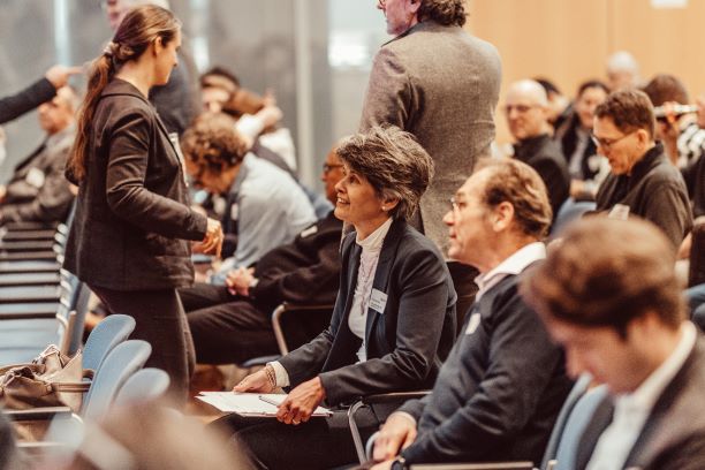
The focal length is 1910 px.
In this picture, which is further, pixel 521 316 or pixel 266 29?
pixel 266 29

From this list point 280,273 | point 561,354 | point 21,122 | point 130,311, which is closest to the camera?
point 561,354

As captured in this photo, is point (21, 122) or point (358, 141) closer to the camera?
point (358, 141)

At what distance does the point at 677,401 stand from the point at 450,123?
3.03m

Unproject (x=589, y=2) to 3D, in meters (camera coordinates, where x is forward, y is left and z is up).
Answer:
(16.11, -2.00, 1.96)

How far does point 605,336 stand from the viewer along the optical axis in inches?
101

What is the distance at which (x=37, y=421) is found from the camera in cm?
439

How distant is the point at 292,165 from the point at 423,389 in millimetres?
7766

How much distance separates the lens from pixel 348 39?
15.5 meters

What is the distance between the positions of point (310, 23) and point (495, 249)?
11.6m

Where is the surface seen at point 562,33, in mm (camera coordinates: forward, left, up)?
(16021, -1768, 1691)

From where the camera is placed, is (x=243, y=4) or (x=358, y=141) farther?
(x=243, y=4)

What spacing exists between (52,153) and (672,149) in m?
4.36

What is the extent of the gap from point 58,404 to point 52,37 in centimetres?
1114

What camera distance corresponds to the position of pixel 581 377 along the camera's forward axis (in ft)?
12.2

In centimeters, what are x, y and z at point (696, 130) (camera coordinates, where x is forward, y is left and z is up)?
(880, -159, 48)

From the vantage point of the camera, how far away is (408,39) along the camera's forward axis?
5.45 metres

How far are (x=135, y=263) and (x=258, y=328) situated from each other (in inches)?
80.9

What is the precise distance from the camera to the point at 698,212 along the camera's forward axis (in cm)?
835

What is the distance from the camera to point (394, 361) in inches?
183

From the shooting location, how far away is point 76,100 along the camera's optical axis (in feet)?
42.1

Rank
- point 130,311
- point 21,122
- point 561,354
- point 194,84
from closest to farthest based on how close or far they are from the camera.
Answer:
point 561,354 < point 130,311 < point 194,84 < point 21,122

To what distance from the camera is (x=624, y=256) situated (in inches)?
100
